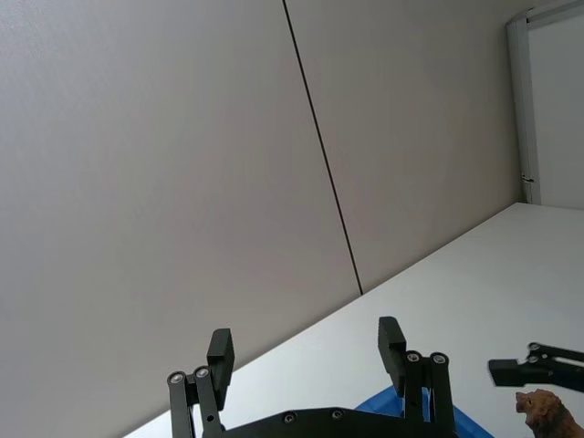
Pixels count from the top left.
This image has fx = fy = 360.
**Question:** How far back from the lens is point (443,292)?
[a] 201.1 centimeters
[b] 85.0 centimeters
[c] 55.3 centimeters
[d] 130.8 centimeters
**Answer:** c

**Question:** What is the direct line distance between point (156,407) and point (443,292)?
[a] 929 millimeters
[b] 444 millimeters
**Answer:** b

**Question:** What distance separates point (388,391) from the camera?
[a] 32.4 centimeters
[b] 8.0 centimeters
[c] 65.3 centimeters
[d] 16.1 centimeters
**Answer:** a

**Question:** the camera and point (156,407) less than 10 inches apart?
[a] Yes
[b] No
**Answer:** b

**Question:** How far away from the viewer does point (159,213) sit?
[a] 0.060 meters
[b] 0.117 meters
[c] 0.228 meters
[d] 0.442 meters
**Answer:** d

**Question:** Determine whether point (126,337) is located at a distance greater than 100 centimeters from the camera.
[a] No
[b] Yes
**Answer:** a

